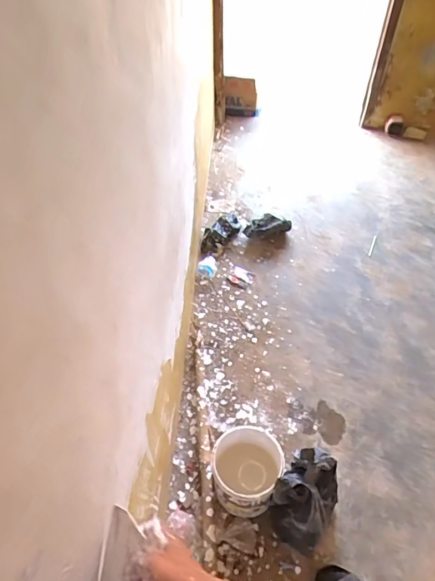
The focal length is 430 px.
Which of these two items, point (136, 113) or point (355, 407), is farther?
point (355, 407)

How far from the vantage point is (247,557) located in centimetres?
109.6

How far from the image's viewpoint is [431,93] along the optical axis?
91.21 inches

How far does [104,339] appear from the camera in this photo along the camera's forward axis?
21.99 inches

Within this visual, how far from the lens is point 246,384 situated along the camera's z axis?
1.415 m

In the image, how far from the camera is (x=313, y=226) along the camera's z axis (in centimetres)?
186.7

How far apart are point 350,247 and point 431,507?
1.001 m

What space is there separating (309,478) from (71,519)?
0.690 meters

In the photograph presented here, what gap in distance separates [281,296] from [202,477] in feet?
2.388

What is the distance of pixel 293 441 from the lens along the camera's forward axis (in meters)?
1.312

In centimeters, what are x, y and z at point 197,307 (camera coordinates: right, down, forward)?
(-7.3, 6.5, 159.7)

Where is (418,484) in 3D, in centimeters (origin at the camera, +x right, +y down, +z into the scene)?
(56.6, 54.6, 121.7)

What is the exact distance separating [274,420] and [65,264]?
1.068 m

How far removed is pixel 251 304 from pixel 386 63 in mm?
1474

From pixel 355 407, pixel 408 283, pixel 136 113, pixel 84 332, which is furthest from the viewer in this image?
pixel 408 283

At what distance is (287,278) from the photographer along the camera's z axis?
5.568 feet

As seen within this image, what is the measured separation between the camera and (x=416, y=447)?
4.218ft

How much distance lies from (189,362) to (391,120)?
5.599 ft

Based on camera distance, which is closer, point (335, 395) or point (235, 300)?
point (335, 395)

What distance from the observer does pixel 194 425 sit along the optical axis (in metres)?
1.322

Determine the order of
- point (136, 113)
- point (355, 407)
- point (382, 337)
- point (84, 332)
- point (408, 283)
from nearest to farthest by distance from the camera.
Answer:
point (84, 332) < point (136, 113) < point (355, 407) < point (382, 337) < point (408, 283)

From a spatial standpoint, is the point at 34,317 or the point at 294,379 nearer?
the point at 34,317

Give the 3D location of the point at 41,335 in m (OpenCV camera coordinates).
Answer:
(-0.154, 0.039, 0.379)
